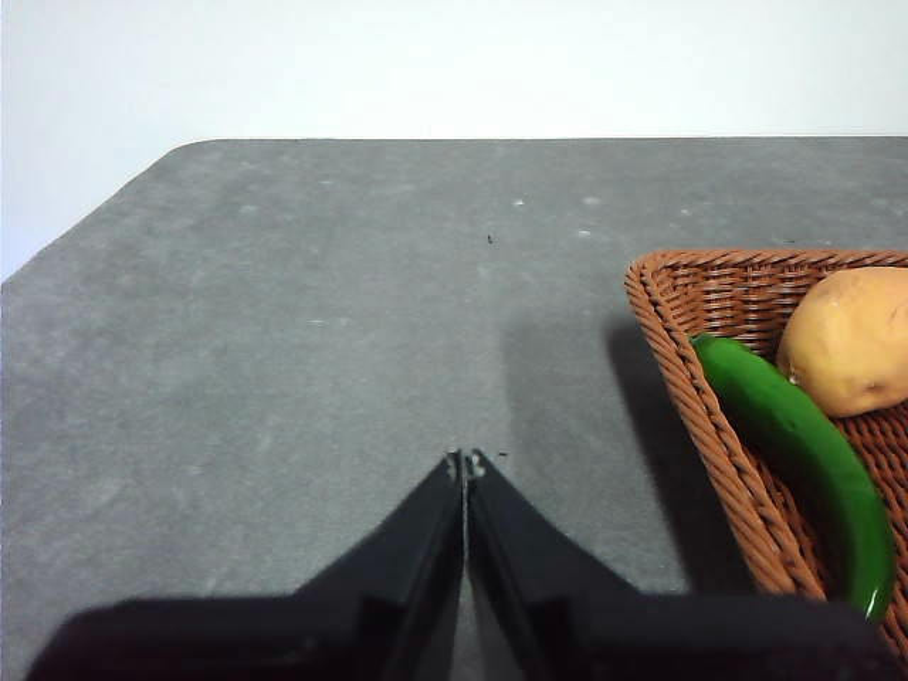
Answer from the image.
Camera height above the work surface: 8 inches.
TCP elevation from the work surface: 5 inches.
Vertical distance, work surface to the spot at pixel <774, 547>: 2 inches.
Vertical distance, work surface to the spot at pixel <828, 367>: 2 inches.
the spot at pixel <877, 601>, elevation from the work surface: 1 inch.
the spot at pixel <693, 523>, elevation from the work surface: 0 inches.
